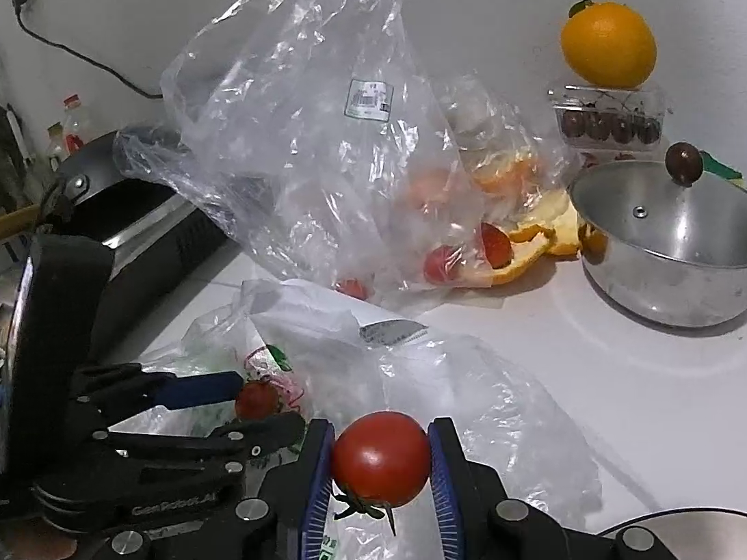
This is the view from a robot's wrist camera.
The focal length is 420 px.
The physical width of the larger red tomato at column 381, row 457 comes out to 0.027 m.
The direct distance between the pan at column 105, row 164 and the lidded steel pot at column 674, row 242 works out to 0.603 m.
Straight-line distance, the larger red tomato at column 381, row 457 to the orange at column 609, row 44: 0.388 m.
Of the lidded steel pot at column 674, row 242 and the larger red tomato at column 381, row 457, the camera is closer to the larger red tomato.
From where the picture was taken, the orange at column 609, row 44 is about 0.276 m away.
